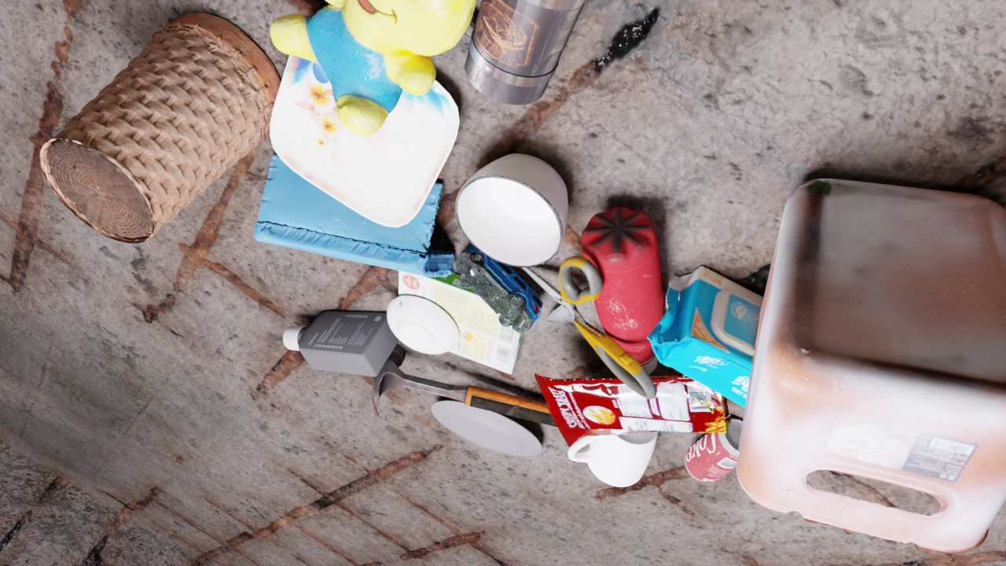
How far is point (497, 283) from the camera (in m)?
0.82
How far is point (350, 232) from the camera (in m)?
0.81
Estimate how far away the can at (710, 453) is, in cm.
91.5
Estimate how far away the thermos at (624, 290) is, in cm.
77.5
